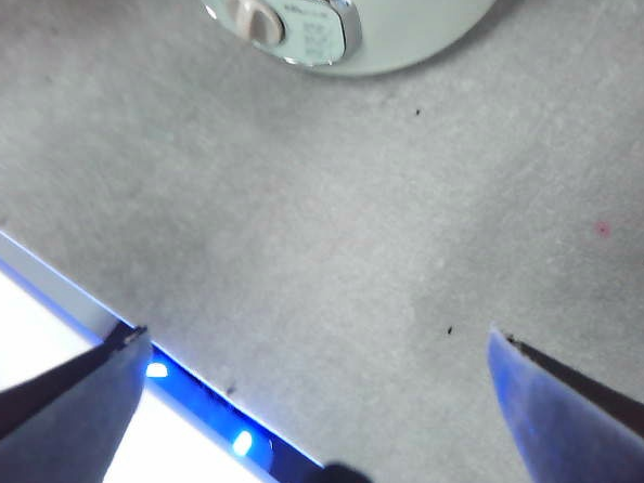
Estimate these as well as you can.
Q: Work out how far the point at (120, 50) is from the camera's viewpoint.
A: Approx. 39.7 centimeters
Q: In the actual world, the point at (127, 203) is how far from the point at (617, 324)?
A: Approx. 36.8 centimeters
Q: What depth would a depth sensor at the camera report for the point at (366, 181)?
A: Approx. 36.8 centimeters
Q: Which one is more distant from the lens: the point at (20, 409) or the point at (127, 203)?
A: The point at (127, 203)
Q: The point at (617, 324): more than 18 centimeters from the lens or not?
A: Yes
